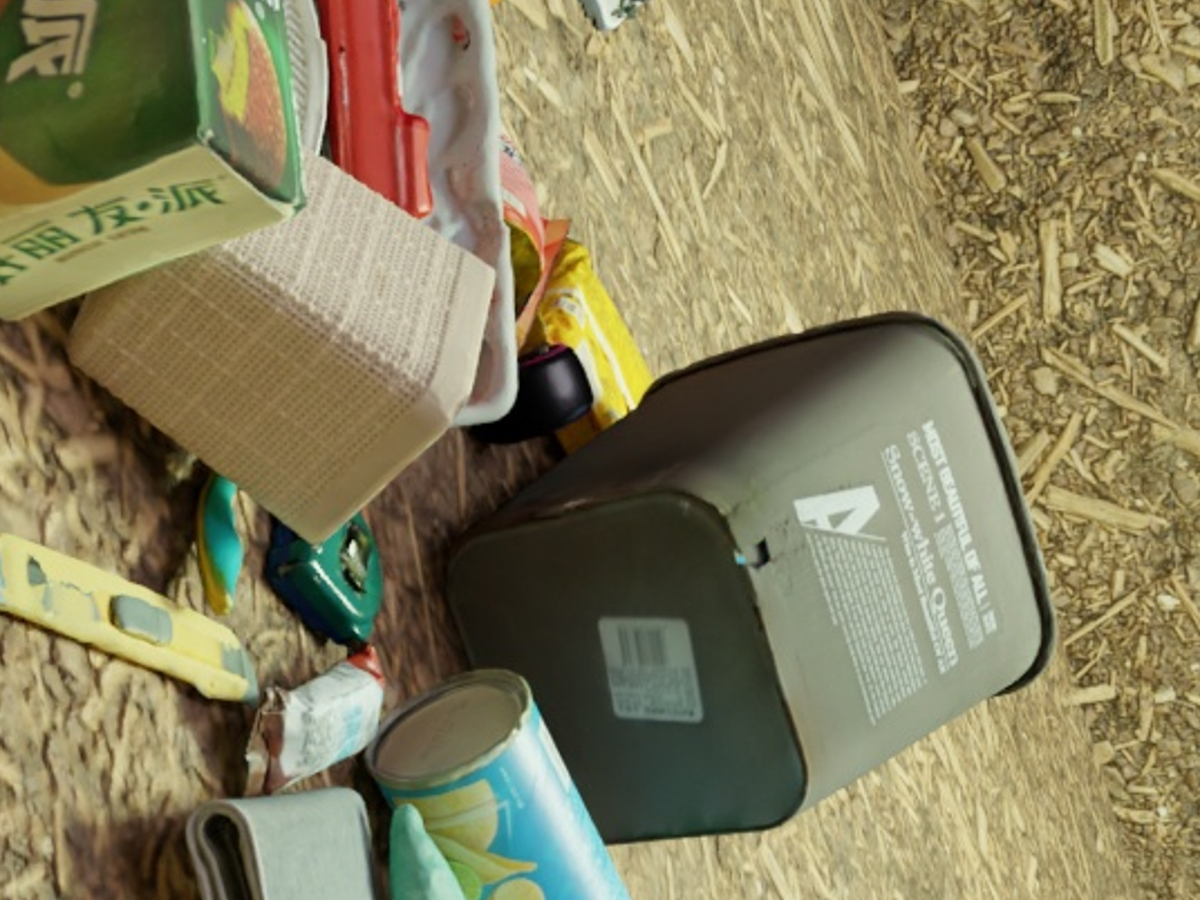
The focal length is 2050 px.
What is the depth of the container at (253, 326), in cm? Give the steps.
Opposite edges: (91, 293), (370, 502)
True span ≈ 11.7 cm
Apparent span = √((370 - 91)² + (502 - 293)²) = 349 px
Distance from the camera = focal length × true span / apparent span = 2050 × 11.7 / 349 = 68.7 cm
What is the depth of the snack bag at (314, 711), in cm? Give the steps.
Opposite edges: (245, 756), (384, 690)
True span ≈ 5.5 cm
Apparent span = √((384 - 245)² + (756 - 690)²) = 154 px
Distance from the camera = focal length × true span / apparent span = 2050 × 5.5 / 154 = 73.2 cm
